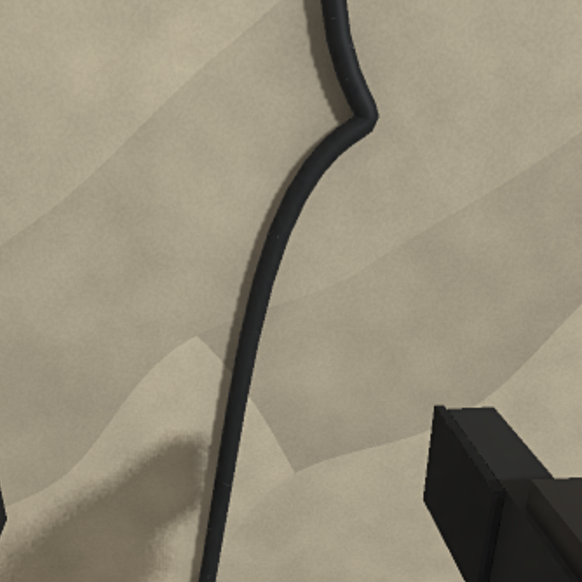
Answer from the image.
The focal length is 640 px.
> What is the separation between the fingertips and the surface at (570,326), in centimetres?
The fingertips are 12.2cm from the surface at (570,326).
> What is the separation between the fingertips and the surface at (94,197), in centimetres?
The fingertips are 7.7cm from the surface at (94,197).
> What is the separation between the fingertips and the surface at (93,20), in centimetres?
The fingertips are 10.2cm from the surface at (93,20).
